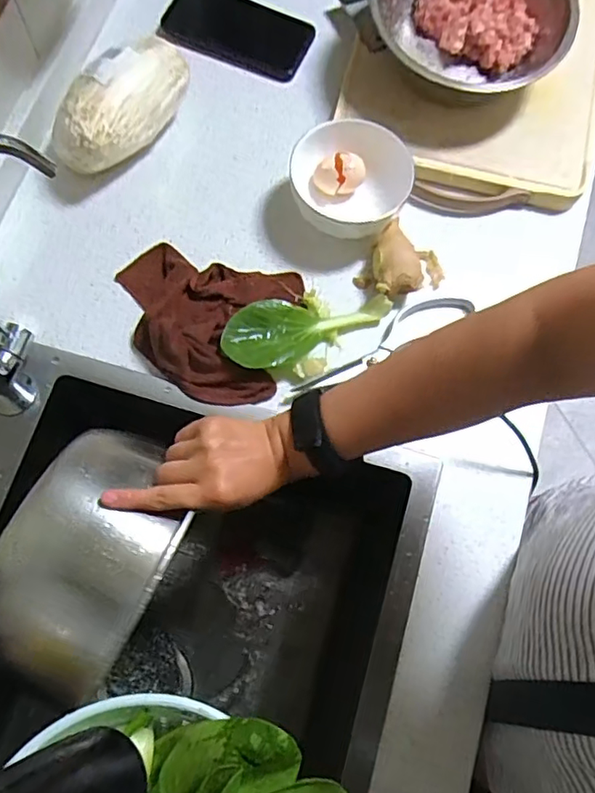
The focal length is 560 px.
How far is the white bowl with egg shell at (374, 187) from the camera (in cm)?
57.4
